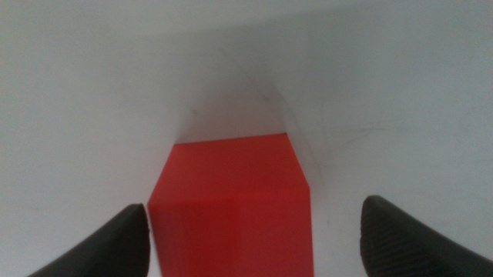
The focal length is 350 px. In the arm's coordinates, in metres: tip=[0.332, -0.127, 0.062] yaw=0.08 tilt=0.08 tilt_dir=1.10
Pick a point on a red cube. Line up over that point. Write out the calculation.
Red cube: pixel (231, 201)
Spot straight below the gripper: (261, 223)
Error right in the image ≈ -0.010 m
Error up in the image ≈ 0.015 m
Image right, in the arm's axes = (cos(yaw), sin(yaw)) = (cos(0.08), sin(0.08)) = (0.997, 0.080)
Image up, in the arm's axes = (-sin(yaw), cos(yaw)) = (-0.080, 0.997)
Move = error right × image right + error up × image up = -0.010 × (0.997, 0.080) + 0.015 × (-0.080, 0.997) = (-0.011, 0.014) m
Goal = tip + move = (0.332, -0.127) + (-0.011, 0.014) = (0.321, -0.113) m
Length of the move = √((-0.011)² + 0.014²) = 0.018 m
Lined up to begin with (within 0.02 m)? 0.018 < 0.02, so yes
